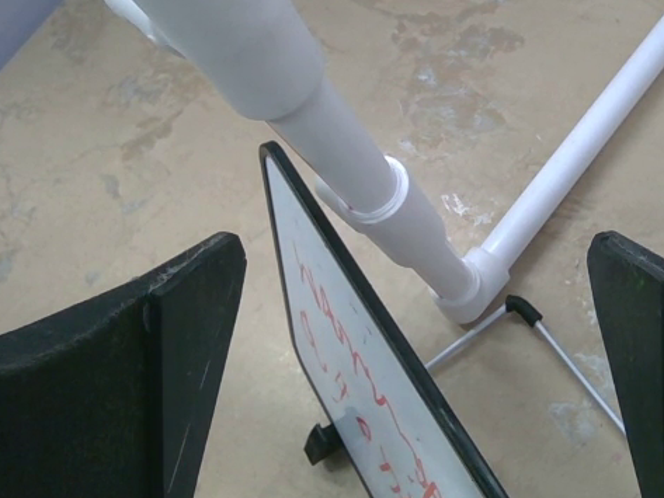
Give the distance from the end effector fingertips to the whiteboard near (x=421, y=466).
a) 6cm
b) 12cm
=> b
